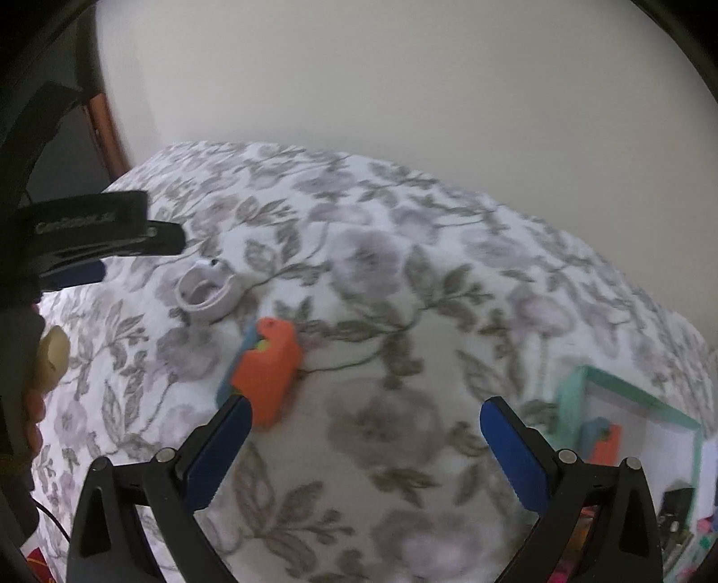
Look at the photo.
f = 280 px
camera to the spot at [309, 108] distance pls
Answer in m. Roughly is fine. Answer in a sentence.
In this image, the depth of the spot at [309, 108] is roughly 0.35 m.
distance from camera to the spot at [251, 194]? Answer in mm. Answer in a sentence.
Relative to the camera, the spot at [251, 194] sits at a depth of 301 mm.
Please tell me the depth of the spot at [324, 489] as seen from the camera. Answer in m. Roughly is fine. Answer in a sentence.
The distance from the camera to the spot at [324, 489] is 0.14 m.
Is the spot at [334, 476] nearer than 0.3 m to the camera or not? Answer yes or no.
yes
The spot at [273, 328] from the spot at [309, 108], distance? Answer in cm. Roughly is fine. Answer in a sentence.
The distance separating the spot at [273, 328] and the spot at [309, 108] is roughly 39 cm.
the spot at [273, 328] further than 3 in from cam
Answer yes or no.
yes
